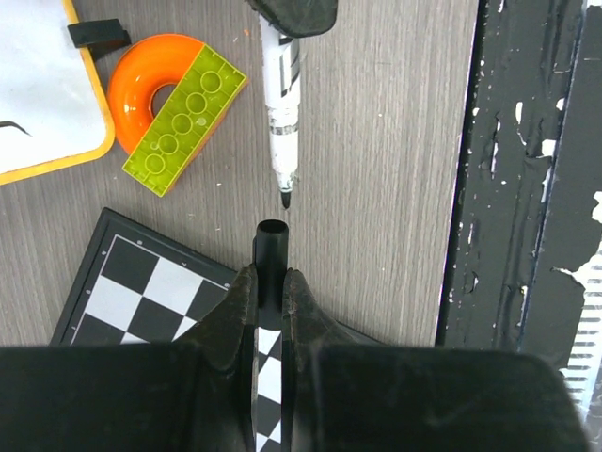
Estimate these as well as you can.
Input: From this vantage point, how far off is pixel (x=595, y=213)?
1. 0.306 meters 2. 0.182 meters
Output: 1
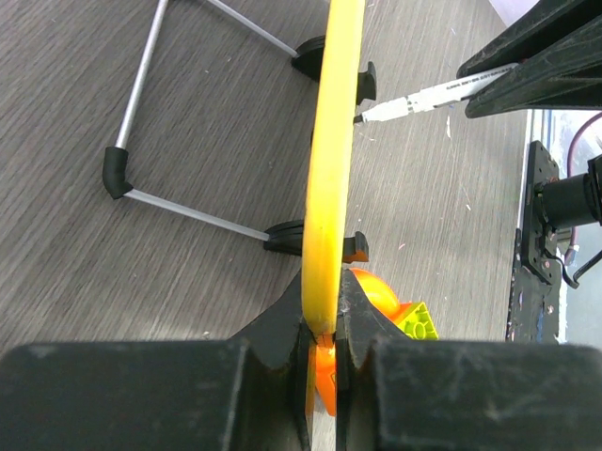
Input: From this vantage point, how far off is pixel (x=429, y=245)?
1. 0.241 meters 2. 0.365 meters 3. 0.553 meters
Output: 2
